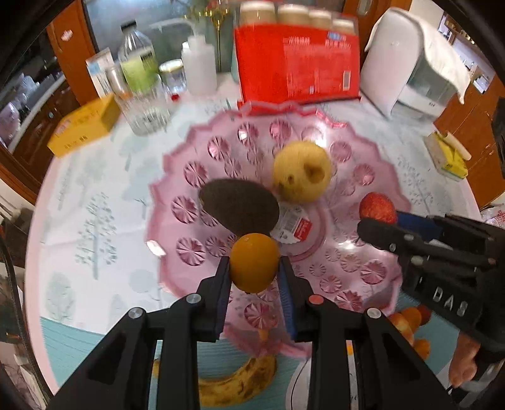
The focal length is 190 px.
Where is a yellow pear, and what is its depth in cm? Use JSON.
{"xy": [302, 180], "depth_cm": 18.9}
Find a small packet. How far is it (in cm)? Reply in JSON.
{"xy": [292, 225], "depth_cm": 22.3}
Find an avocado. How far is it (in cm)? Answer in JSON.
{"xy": [240, 210], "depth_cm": 17.3}
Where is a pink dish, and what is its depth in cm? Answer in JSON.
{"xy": [372, 164], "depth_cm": 20.4}
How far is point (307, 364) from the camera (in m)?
0.16
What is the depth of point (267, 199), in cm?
18.4
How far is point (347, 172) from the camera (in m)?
0.23
